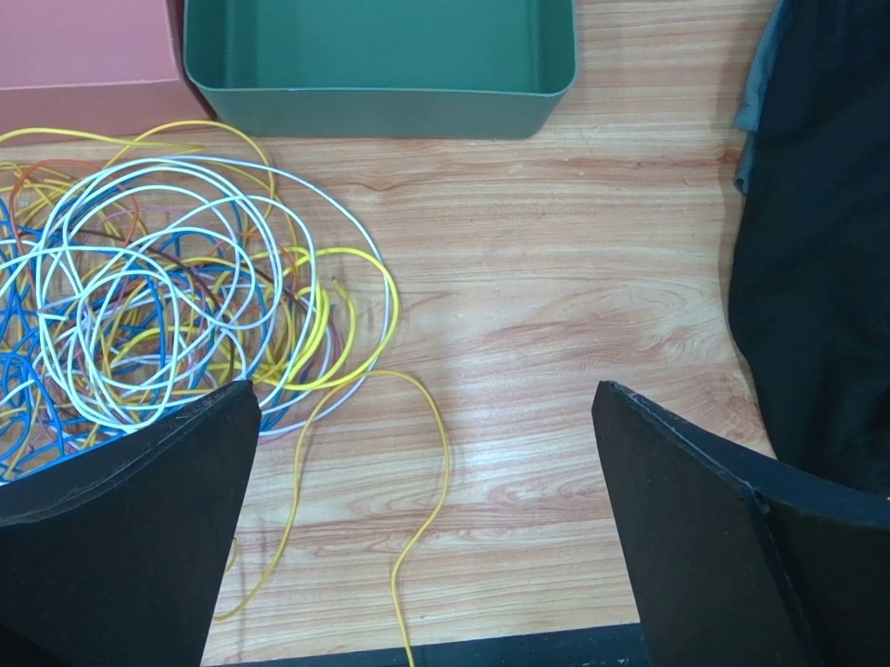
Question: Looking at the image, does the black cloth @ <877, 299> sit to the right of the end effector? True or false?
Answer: true

